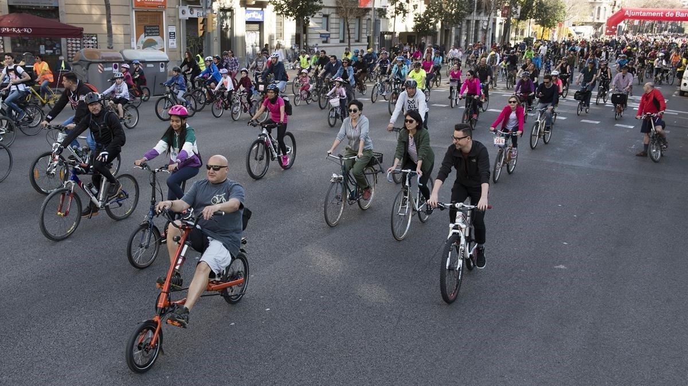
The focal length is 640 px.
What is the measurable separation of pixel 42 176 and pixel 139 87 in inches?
435

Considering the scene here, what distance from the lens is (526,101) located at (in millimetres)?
16422

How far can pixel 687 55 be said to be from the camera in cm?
3978

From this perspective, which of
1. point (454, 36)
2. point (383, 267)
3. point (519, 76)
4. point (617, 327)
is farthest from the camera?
point (454, 36)

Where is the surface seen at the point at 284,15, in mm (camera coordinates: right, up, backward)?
(-3475, 10391, -37344)

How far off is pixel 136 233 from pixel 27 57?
2086 centimetres

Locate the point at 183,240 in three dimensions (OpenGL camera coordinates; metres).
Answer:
(-1.35, -0.40, -5.36)

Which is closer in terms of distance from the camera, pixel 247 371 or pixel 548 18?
pixel 247 371

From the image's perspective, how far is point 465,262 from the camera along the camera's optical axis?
727 cm

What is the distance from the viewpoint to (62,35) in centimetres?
2344

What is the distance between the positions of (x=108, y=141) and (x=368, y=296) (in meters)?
4.58

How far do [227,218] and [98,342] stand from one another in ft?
4.90

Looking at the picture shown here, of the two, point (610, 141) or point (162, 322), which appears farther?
point (610, 141)

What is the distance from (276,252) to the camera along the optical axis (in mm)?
7723

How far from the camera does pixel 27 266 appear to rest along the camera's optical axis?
275 inches

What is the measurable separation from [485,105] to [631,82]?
4.71m

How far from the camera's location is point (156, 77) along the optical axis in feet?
76.5

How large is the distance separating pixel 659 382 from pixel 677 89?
113 feet

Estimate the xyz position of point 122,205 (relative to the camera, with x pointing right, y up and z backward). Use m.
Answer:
(-3.05, -0.17, -8.79)

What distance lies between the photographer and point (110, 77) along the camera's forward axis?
2172 centimetres

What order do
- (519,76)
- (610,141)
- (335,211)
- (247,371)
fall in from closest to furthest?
(247,371), (335,211), (610,141), (519,76)

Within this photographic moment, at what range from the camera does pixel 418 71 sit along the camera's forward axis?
1928 centimetres

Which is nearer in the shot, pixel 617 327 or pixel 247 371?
pixel 247 371
